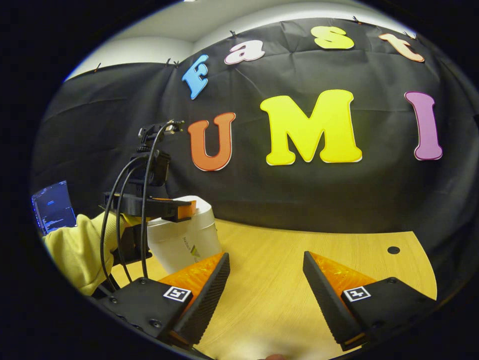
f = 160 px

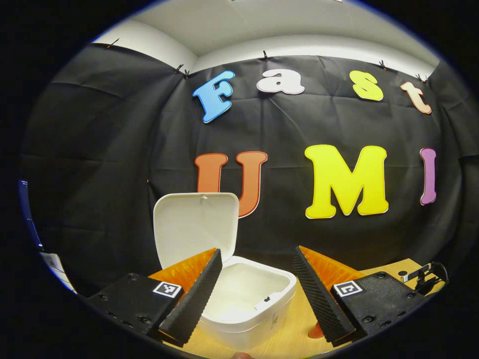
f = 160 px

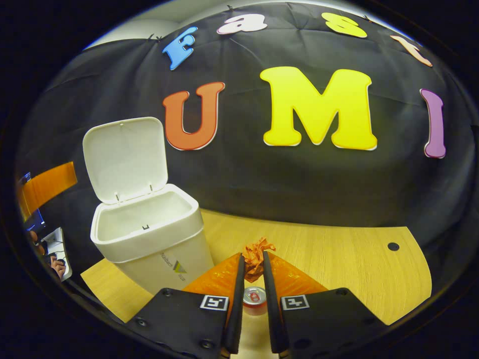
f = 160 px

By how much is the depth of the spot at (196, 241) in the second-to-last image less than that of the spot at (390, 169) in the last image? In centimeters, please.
4.5 cm
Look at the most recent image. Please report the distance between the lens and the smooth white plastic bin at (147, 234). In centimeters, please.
around 19.2 cm
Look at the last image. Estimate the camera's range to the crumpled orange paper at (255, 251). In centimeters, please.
around 13.6 cm
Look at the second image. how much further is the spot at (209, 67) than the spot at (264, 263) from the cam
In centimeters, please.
around 28.1 cm
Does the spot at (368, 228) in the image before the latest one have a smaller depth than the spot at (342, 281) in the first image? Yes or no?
no
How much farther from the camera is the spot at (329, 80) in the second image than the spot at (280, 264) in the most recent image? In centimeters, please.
45.4 cm
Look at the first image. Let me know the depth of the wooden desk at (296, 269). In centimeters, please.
around 40.5 cm
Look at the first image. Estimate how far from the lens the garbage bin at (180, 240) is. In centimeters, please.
around 34.3 cm
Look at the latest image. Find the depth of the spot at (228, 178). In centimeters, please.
around 58.6 cm
